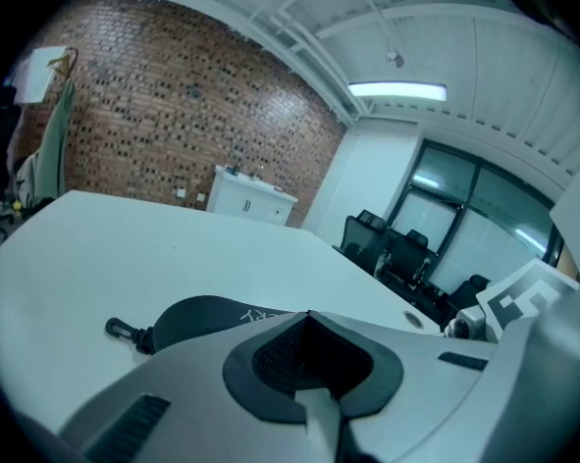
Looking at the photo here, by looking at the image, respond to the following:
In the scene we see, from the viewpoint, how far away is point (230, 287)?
192 millimetres

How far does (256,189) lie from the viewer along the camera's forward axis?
5.336 feet

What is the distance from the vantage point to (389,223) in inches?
80.34

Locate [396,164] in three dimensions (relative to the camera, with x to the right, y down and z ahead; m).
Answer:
(1.524, -1.003, 1.749)

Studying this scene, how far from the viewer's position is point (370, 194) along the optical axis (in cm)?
202.5

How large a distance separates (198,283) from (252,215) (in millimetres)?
1625

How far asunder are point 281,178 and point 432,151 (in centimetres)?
250.7

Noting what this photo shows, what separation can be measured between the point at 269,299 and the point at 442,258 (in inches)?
95.37

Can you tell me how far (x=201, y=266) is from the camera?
0.203 metres

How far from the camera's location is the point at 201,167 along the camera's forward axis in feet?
5.184

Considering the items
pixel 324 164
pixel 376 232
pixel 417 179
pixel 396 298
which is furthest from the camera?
pixel 324 164

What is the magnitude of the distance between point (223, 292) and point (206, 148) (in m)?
1.907

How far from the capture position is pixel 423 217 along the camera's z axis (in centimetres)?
171.0

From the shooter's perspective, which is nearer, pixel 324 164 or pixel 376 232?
pixel 376 232

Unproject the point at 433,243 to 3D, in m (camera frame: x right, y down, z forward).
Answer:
(2.021, 0.155, 1.563)

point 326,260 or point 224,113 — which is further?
point 224,113

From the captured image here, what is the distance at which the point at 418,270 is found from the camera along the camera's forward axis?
61.15 inches
